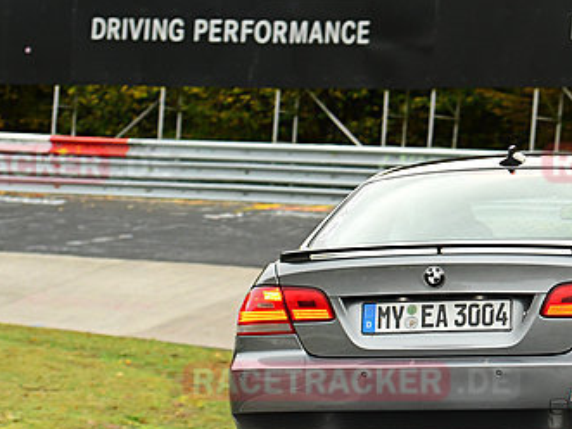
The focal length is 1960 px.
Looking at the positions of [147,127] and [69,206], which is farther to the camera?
[147,127]

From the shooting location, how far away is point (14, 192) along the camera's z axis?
32.1 metres

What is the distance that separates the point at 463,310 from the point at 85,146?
25521mm

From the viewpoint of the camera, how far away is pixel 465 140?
41.3 metres

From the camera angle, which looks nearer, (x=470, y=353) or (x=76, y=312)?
(x=470, y=353)

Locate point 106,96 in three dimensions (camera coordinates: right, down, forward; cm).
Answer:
(-394, -260, 4328)

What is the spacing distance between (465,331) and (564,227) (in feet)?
2.39

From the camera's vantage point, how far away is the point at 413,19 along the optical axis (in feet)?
105

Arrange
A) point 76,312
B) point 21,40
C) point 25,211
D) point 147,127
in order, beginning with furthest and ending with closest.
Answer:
point 147,127 > point 21,40 > point 25,211 > point 76,312

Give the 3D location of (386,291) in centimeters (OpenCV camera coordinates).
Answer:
(37, 28, 724)

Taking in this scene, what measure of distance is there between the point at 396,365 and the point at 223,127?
3423cm

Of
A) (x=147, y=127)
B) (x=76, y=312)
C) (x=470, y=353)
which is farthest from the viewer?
(x=147, y=127)

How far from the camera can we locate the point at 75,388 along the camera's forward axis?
15.4 m

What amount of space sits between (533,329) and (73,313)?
1423 cm

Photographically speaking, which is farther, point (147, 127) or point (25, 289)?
point (147, 127)

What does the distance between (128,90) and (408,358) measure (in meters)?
36.3

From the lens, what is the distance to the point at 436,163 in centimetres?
870

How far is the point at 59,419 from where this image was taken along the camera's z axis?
1378 cm

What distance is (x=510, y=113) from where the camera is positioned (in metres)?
39.3

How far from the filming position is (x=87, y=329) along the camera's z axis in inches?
785

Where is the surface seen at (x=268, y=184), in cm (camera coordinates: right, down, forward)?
(-27, -47, 3057)

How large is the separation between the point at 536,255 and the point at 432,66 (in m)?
24.8

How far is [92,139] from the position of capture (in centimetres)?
3164
